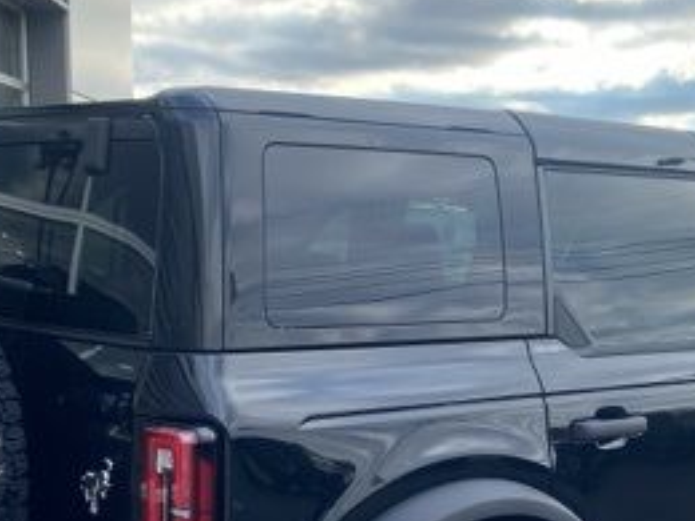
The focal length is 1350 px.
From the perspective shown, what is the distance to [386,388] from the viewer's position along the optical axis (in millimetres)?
3012

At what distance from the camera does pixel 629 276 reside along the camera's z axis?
3.75 metres

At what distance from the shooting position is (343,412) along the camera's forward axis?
2901 mm

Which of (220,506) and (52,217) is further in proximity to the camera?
(52,217)

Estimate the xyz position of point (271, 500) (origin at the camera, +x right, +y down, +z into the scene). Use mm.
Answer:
(-158, 498, 2770)

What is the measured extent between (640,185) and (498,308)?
0.74m

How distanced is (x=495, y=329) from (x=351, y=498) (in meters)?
0.68

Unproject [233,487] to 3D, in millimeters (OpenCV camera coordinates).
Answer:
(-231, 460, 2709)

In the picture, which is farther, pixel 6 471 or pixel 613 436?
pixel 613 436

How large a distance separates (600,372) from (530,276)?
31 cm

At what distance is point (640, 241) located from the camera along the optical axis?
3822 millimetres

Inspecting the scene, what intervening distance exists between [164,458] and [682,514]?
1.62 m

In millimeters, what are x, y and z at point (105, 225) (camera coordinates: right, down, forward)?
(-538, -75, 3034)

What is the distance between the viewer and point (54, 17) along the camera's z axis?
35.3 feet

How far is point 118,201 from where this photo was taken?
3009 mm

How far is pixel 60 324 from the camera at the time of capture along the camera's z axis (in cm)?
309

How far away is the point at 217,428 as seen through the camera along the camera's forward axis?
8.90ft

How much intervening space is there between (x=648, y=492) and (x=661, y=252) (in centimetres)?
72

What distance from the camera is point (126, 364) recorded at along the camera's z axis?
285cm

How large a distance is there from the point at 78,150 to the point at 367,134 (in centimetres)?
67

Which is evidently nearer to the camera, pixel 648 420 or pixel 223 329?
pixel 223 329
